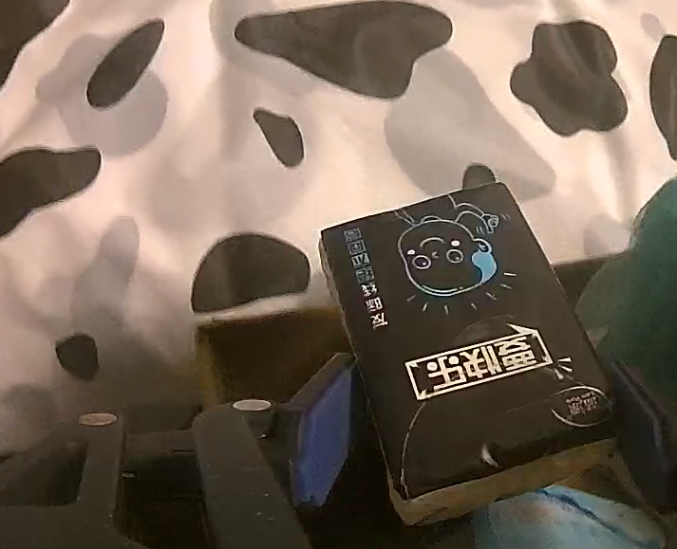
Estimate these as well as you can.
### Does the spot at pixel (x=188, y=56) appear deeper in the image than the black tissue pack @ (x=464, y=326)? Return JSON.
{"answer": true}

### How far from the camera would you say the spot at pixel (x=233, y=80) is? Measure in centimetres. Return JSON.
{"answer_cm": 31.9}

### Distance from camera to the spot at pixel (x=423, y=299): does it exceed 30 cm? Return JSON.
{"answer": false}

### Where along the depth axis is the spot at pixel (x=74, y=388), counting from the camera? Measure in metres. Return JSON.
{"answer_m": 0.310}

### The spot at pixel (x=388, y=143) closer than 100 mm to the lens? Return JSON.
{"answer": false}

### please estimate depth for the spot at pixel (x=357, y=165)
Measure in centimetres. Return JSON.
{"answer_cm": 30.8}

